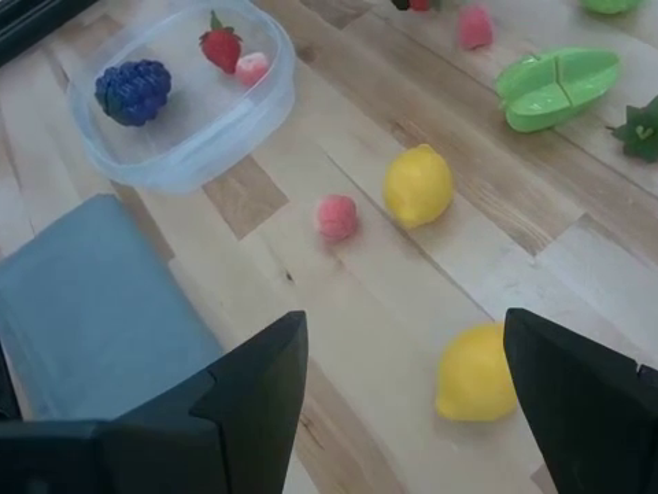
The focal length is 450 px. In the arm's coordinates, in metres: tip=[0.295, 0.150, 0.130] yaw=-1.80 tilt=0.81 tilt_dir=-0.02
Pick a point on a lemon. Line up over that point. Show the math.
Lemon: pixel (476, 371)
Spot straight below the gripper: (441, 389)
Error right in the picture: about 0.017 m
Error up in the picture: about 0.007 m
Picture right, in the arm's axes = (cos(yaw), sin(yaw)) = (cos(-1.80), sin(-1.80)) = (-0.227, -0.974)
Picture up, in the arm's axes = (-sin(yaw), cos(yaw)) = (0.974, -0.227)
Move = error right * picture right + error up * picture up = 0.017 * (-0.227, -0.974) + 0.007 * (0.974, -0.227) = (0.003, -0.018) m
Goal = tip + move = (0.295, 0.150) + (0.003, -0.018) = (0.298, 0.132) m
Distance to move = sqrt(0.003^2 + (-0.018)^2) = 0.018 m
Lined up already (within 0.02 m)? 0.018 < 0.02, so yes
